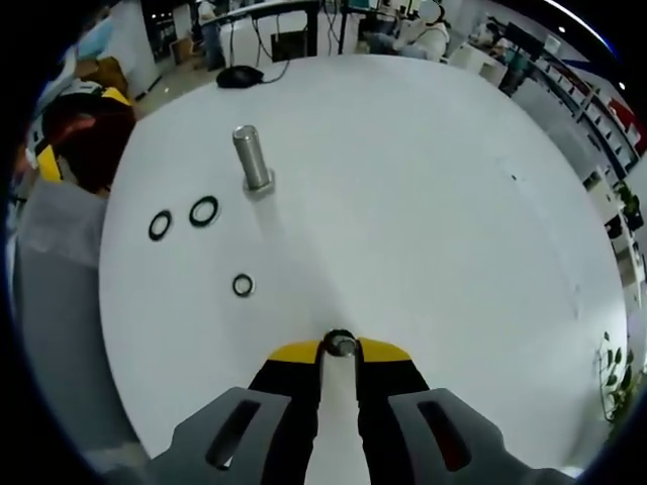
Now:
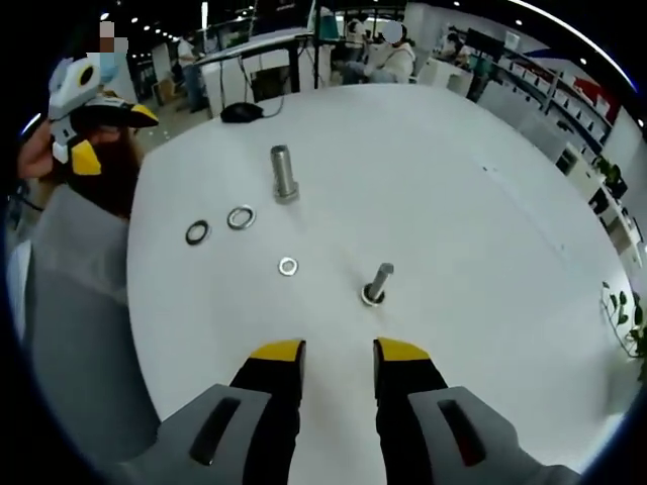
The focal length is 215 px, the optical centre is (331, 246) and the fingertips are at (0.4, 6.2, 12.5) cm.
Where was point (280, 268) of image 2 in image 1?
[234, 285]
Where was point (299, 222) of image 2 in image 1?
[268, 224]
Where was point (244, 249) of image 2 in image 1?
[202, 250]
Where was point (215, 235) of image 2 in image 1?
[177, 231]
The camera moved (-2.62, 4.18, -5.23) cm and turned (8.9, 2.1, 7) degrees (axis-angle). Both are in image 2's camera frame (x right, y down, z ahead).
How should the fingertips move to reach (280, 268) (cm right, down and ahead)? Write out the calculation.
Match in image 1: (234, 285)
Lens distortion: small
Corrected for the turn = (234, 285) rotated by (-8.9, -2.1, -7) degrees = (228, 335)
Shift in y = 335 - 268 = 67 px
Pixels from centre = 335 - 246 = 89 px
Depth = (focal length * move down - pixels from centre * move ahead) / shift = (215 * 4.18 - 89 * (-5.23)) / 67 = (898.7 - (-465.47)) / 67 = 1364.17 / 67 = 20.4 cm
Right of the camera = (x - centre x) * depth / focal length = (280 - 331) * 20.4 / 215 = -4.8 cm
Down from the camera = (y - centre y) * depth / focal length = (268 - 246) * 20.4 / 215 = 2.1 cm
Offset = (right, down, depth) - fingertips = (-4.8, 2.1, 20.4) - (0.4, 6.2, 12.5) = (-5.2, -4.1, 7.9) cm
Between the fingers? no
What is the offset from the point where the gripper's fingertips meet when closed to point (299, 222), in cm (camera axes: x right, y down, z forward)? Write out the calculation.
Match in image 1: (268, 224)
Lens distortion: small
Corrected for the turn = (268, 224) rotated by (-8.9, -2.1, -7) degrees = (259, 266)
Shift in y = 266 - 222 = 44 px
Pixels from centre = 266 - 246 = 20 px
Depth = (focal length * move down - pixels from centre * move ahead) / shift = (215 * 4.18 - 20 * (-5.23)) / 44 = (898.7 - (-104.6)) / 44 = 1003.3 / 44 = 22.8 cm
Right of the camera = (x - centre x) * depth / focal length = (299 - 331) * 22.8 / 215 = -3.4 cm
Down from the camera = (y - centre y) * depth / focal length = (222 - 246) * 22.8 / 215 = -2.5 cm
Offset = (right, down, depth) - fingertips = (-3.4, -2.5, 22.8) - (0.4, 6.2, 12.5) = (-3.8, -8.7, 10.3) cm
Between the fingers? no
